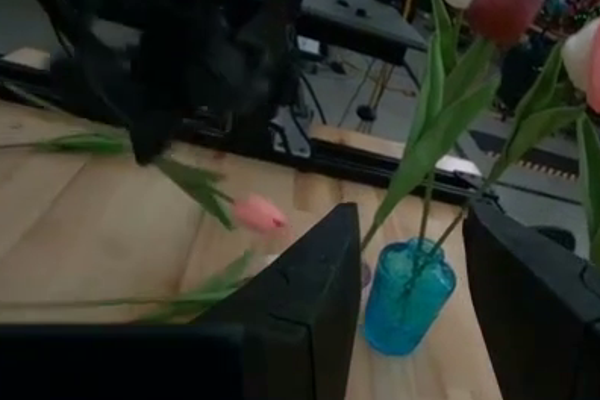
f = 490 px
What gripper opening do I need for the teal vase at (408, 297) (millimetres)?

64 mm

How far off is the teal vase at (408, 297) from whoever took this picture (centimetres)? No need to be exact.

40 cm

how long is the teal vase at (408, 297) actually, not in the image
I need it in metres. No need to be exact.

0.11 m

